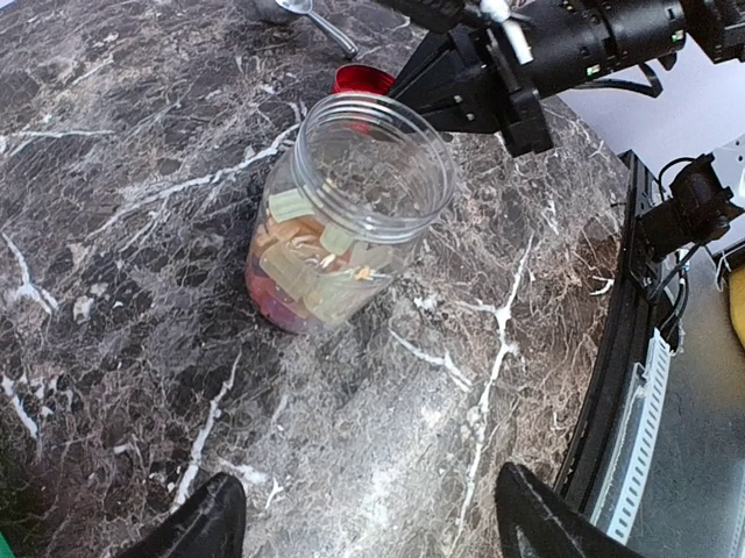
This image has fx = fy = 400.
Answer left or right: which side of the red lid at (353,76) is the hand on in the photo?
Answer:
right
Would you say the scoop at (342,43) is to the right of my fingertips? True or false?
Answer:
false
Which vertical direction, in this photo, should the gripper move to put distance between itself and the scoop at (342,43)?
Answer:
down
